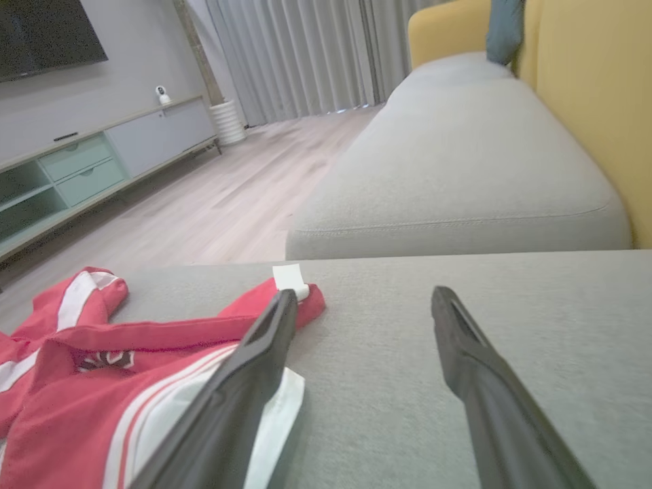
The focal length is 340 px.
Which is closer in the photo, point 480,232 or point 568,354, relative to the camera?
point 568,354

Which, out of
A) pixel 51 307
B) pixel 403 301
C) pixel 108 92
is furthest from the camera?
pixel 108 92

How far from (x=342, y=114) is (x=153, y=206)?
6.648 ft

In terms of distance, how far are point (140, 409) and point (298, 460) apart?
0.095 m

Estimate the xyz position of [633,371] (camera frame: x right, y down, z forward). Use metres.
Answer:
(0.190, 0.078, 0.180)

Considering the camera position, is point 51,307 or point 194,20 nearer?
point 51,307

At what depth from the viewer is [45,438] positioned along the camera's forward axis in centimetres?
18.0

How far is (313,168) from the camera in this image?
6.862 feet

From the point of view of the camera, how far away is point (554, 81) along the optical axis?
896 millimetres

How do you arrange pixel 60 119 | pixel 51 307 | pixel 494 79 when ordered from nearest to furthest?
pixel 51 307 → pixel 494 79 → pixel 60 119

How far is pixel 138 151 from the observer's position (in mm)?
2398

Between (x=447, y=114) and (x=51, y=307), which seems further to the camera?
(x=447, y=114)

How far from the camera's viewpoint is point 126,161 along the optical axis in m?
2.311

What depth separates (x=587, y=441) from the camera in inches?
6.12

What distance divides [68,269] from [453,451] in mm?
2013

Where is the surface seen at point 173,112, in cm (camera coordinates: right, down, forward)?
(-113.0, -98.1, 268.0)

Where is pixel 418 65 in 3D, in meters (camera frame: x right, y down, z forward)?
(0.684, -1.325, 2.516)

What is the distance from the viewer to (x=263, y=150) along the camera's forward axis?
2885 millimetres

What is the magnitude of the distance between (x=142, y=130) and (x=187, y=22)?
4.239 feet

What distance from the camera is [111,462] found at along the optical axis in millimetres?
172

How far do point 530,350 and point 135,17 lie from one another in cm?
360.5

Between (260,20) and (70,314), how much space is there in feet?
12.691

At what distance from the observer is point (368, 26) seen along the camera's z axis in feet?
10.520
